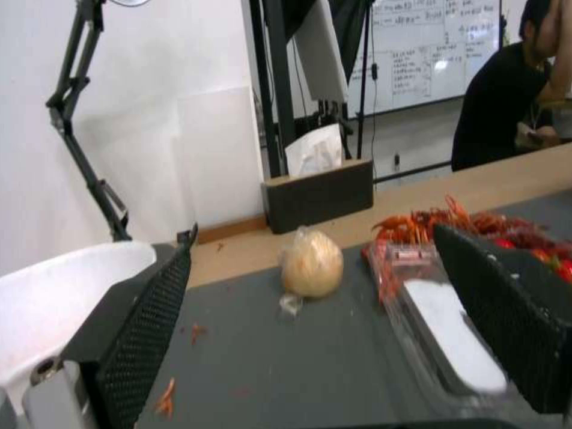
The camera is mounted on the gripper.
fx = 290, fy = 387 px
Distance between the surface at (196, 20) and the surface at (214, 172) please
26.5 cm
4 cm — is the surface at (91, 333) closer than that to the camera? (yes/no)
no
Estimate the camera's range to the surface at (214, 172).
73.7 cm
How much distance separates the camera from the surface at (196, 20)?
67.3 cm
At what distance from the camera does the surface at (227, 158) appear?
72.5 cm
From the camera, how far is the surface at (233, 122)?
69.6 cm
